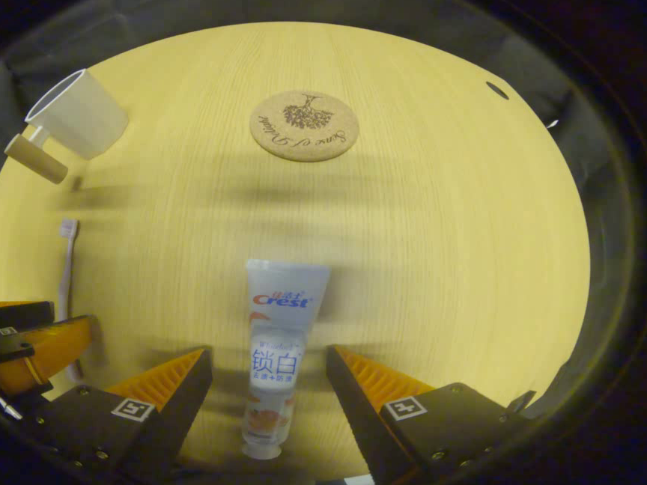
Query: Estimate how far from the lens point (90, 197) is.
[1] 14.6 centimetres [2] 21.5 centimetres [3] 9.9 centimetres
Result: 1
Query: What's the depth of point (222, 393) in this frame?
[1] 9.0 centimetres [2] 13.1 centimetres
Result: 2
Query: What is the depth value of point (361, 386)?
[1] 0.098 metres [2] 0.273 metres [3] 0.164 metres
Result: 1
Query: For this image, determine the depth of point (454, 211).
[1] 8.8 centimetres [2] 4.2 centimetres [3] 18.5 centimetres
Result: 3
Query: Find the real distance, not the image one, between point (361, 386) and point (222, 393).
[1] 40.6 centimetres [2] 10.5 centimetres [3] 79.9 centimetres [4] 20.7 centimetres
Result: 2
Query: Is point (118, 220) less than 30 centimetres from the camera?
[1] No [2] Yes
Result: 2
